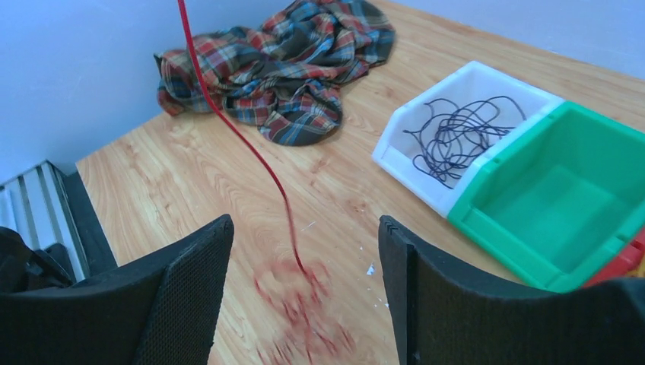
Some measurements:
- 3D dist point (x=604, y=145) to point (x=33, y=128): 793 millimeters
- point (x=354, y=318) → point (x=357, y=32) length: 453 millimeters
- distance camera to point (x=354, y=318): 327 millimeters
- nearer to lens (point (x=494, y=179) / point (x=163, y=43)): point (x=494, y=179)
